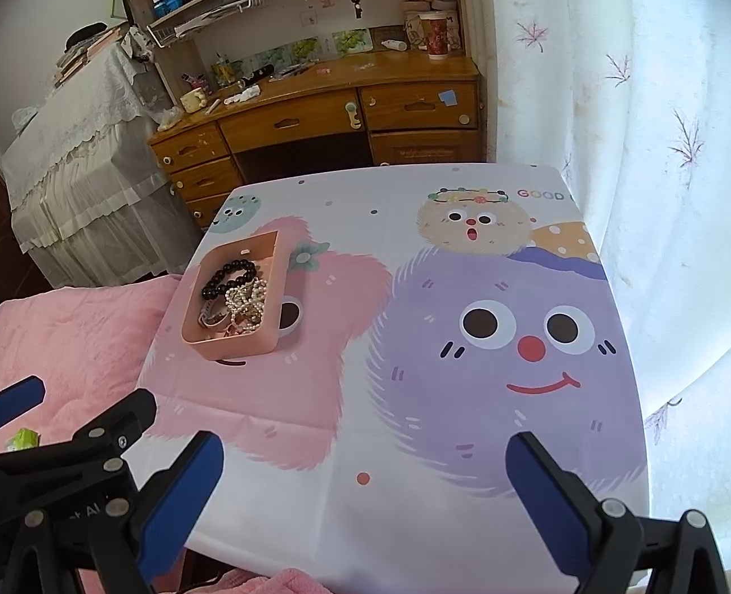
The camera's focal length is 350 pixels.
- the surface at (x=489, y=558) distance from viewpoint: 0.23 metres
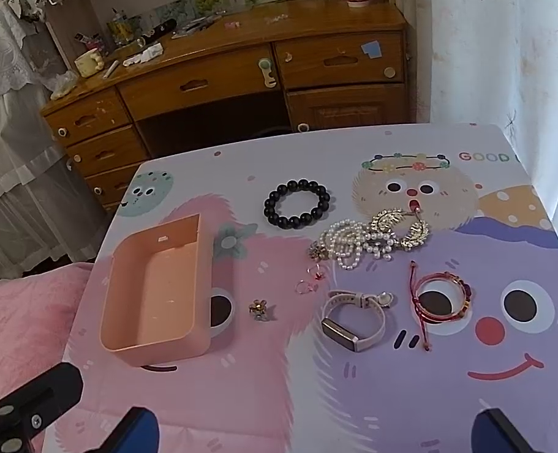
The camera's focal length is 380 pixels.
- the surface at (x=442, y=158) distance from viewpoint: 0.53 metres
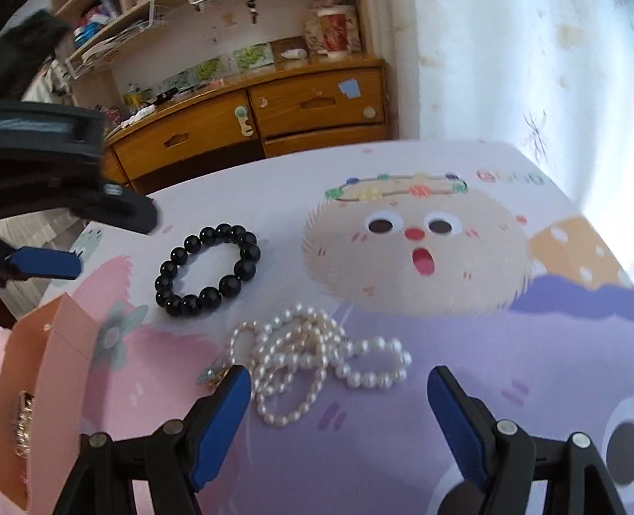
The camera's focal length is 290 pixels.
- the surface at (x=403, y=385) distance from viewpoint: 0.13 metres
